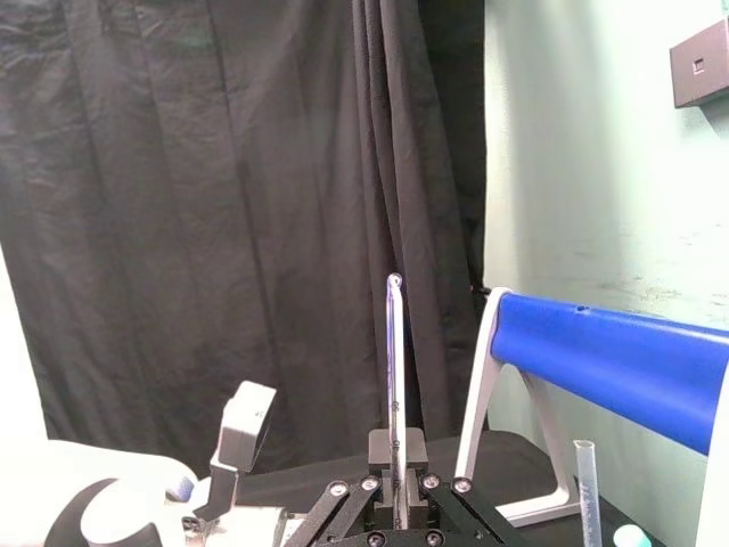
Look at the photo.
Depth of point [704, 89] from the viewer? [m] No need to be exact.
approximately 0.59 meters
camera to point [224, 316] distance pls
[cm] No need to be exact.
approximately 119 centimeters
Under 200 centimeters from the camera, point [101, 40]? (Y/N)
Y
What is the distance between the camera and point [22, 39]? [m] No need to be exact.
approximately 1.17 meters
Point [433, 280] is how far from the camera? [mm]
approximately 870 millimeters
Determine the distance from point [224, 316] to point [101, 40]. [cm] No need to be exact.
approximately 79 centimeters
